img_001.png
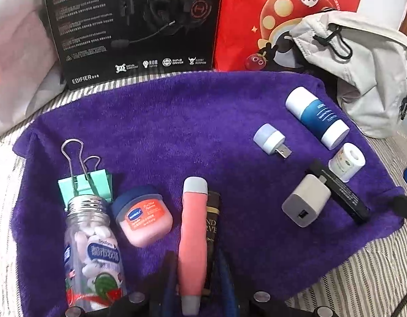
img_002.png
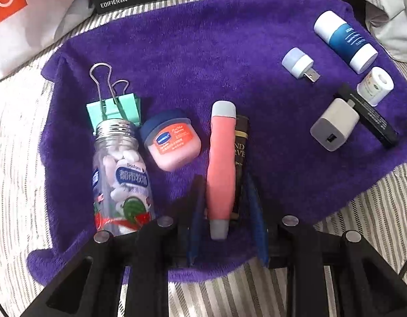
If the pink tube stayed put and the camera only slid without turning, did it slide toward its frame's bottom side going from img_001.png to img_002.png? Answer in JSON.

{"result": "yes"}

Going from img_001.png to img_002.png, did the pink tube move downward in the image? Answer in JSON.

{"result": "no"}

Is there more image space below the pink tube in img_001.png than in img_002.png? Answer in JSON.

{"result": "no"}

